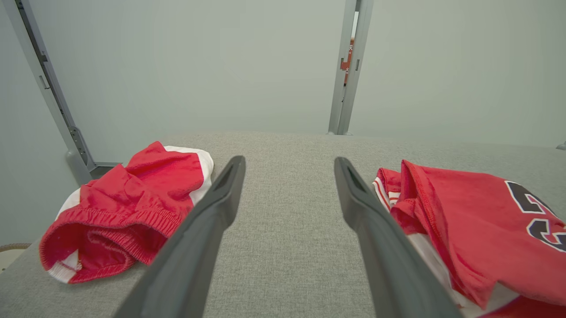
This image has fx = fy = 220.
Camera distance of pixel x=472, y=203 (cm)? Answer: about 23.4 cm
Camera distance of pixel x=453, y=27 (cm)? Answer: about 64.4 cm
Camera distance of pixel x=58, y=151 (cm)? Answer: about 58.7 cm
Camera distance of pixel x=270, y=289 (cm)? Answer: about 19.4 cm
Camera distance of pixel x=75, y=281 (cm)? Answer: about 18.0 cm
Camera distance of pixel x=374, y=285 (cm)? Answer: about 6.2 cm
